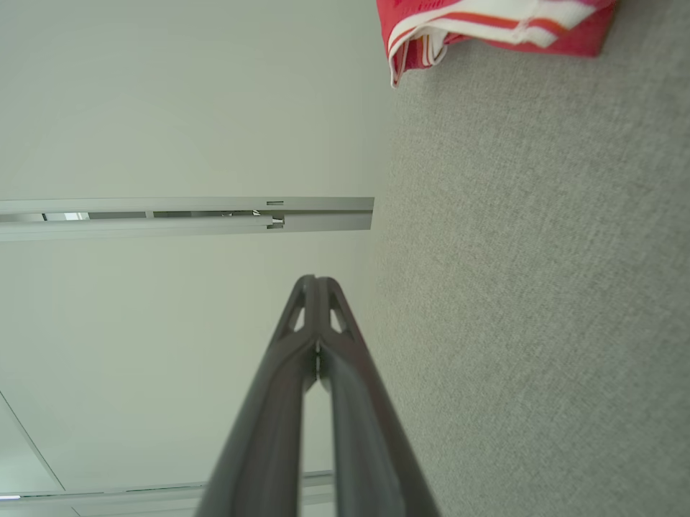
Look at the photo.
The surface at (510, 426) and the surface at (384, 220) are 227 mm apart.
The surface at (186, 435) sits 928 mm from the camera.
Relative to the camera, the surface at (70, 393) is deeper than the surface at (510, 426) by 588 mm.
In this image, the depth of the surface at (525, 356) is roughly 181 mm.
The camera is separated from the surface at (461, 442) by 237 mm.
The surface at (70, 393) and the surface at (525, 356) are 996 mm apart.
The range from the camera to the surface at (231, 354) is 832 mm.
